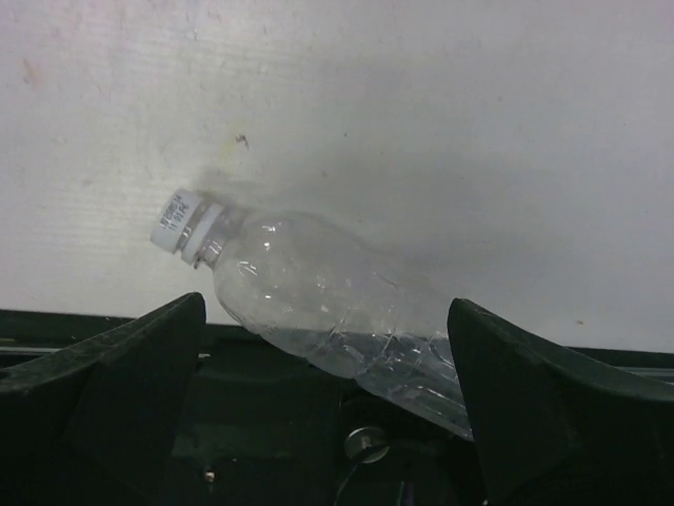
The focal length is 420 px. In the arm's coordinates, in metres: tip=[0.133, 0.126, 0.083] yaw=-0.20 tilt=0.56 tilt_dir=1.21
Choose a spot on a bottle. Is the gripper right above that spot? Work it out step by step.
Bottle: pixel (300, 281)
Where the gripper would land: (313, 237)
Offset right in the picture ~ -0.007 m
Offset up in the picture ~ -0.026 m
Picture right, in the arm's axes = (cos(yaw), sin(yaw)) = (cos(-0.20), sin(-0.20)) = (0.980, -0.199)
Picture up, in the arm's axes = (-sin(yaw), cos(yaw)) = (0.199, 0.980)
Move = offset right * picture right + offset up * picture up = -0.007 * (0.980, -0.199) + (-0.026) * (0.199, 0.980) = (-0.012, -0.024) m
Goal = tip + move = (0.133, 0.126) + (-0.012, -0.024) = (0.121, 0.102) m
Length of the move = sqrt((-0.012)**2 + (-0.024)**2) = 0.027 m
Lined up (within 0.02 m)? 0.027 >= 0.02, so no
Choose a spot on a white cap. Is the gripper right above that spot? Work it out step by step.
White cap: pixel (183, 202)
Where the gripper would land: (313, 237)
Offset right in the picture ~ -0.059 m
Offset up in the picture ~ 0.027 m
Picture right, in the arm's axes = (cos(yaw), sin(yaw)) = (cos(-0.20), sin(-0.20)) = (0.980, -0.199)
Picture up, in the arm's axes = (-sin(yaw), cos(yaw)) = (0.199, 0.980)
Move = offset right * picture right + offset up * picture up = -0.059 * (0.980, -0.199) + 0.027 * (0.199, 0.980) = (-0.052, 0.038) m
Goal = tip + move = (0.133, 0.126) + (-0.052, 0.038) = (0.081, 0.164) m
Length of the move = sqrt((-0.052)**2 + 0.038**2) = 0.064 m
Lined up (within 0.02 m)? 0.064 >= 0.02, so no
